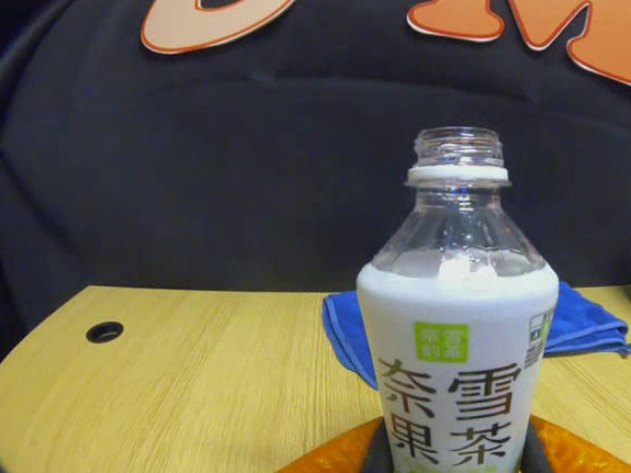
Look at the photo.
Camera-to-point column 536, row 424 range?
=> 0.098 metres
From where the camera stands, is point column 381, row 463 or point column 284, row 96 closer?
=> point column 381, row 463
Which is closest to the camera between point column 234, row 207 and point column 338, row 425?
=> point column 338, row 425
In this picture, how far from the camera is point column 218, row 52?
=> 0.420 metres
